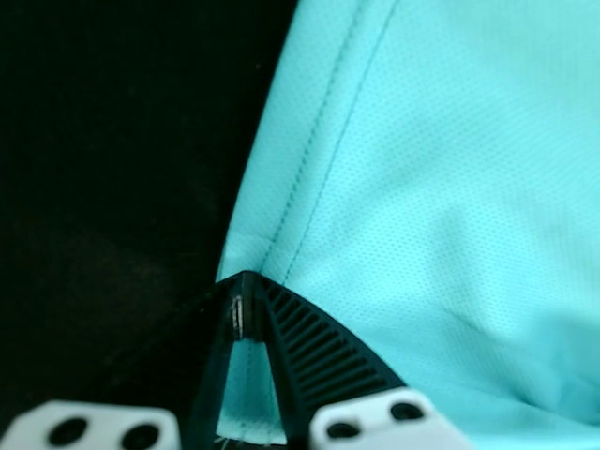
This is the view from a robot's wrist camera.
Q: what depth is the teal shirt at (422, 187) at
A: Approx. 0.130 metres.
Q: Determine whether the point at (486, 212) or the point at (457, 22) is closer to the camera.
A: The point at (457, 22).
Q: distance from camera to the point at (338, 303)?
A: Approx. 0.140 metres.
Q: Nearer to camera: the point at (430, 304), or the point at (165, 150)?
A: The point at (165, 150).
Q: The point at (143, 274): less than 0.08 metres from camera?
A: No.
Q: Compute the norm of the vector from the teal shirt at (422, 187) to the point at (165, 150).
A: Approx. 0.077 metres.
